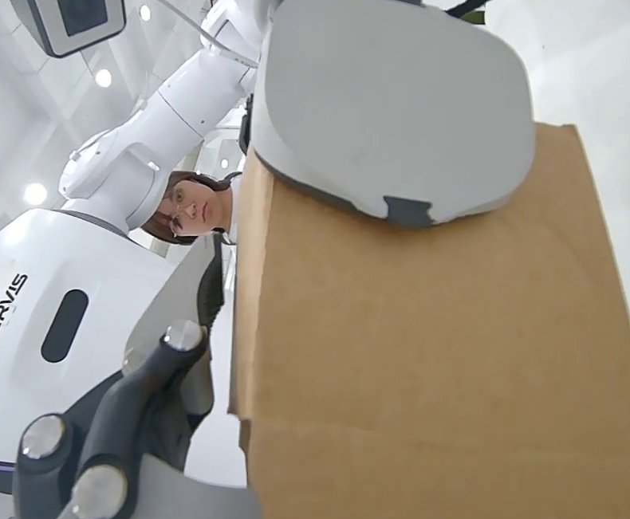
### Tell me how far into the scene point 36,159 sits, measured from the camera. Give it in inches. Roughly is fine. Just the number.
151

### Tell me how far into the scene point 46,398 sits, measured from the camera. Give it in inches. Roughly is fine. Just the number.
12

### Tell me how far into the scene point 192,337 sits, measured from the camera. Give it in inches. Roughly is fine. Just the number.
3

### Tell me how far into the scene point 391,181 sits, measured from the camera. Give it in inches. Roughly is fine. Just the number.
3

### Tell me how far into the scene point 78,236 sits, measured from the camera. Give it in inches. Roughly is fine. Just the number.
15

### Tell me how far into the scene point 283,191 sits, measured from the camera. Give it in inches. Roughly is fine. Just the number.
3

